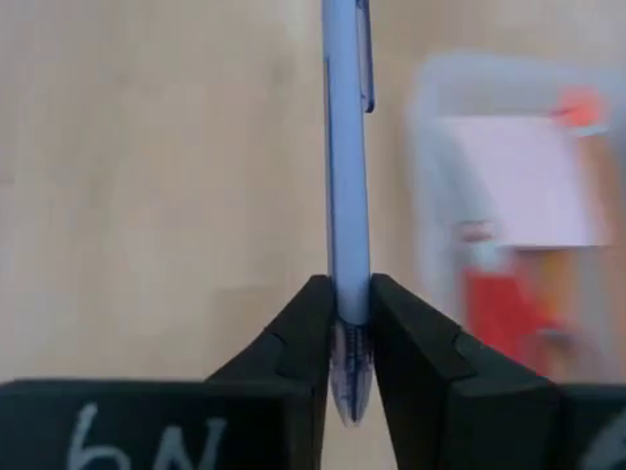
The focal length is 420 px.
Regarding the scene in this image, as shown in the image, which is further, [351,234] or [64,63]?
[64,63]

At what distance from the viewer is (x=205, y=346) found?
0.602ft

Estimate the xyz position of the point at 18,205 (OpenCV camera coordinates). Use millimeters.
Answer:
(-136, -14, 192)

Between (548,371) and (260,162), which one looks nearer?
(548,371)

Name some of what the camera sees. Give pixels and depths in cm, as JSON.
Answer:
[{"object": "purple pen", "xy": [343, 156], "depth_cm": 10.3}]

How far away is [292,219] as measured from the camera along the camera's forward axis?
210mm

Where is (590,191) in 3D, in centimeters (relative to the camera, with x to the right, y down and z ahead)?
(15.1, -2.4, 23.2)

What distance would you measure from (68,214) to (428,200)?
177 mm

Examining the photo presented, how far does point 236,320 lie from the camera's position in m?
0.189

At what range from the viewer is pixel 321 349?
0.235 ft

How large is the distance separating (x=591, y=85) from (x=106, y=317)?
315 millimetres

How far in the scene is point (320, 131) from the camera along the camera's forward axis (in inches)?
9.08

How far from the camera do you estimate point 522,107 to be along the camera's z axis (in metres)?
0.259

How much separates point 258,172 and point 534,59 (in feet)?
0.652

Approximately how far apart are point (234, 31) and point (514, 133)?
17.0 cm

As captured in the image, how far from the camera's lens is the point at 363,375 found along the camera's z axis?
0.305 ft

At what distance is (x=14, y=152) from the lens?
0.200 m

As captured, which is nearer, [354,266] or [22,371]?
[354,266]
